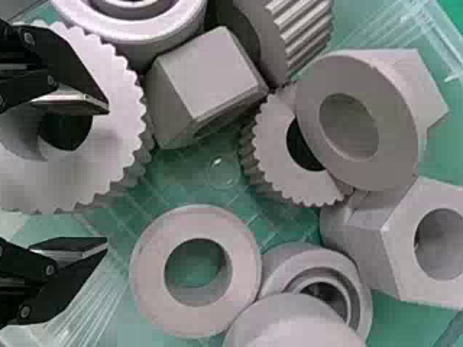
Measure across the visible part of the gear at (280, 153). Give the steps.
True span ≈ 8.3 cm
Edges: (260, 111), (305, 205)
Apparent span = √((305 − 260)² + (205 − 111)²) = 104 px
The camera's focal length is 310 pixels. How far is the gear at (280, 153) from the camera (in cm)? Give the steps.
Distance from the camera = focal length × true span ÷ apparent span = 310 × 8.3 ÷ 104 = 24.7 cm
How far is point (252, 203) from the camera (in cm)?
29.7
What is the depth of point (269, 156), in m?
0.247
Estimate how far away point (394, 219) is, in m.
0.211
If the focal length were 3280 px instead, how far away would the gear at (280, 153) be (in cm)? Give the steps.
Distance from the camera = focal length × true span ÷ apparent span = 3280 × 8.3 ÷ 104 = 261.8 cm
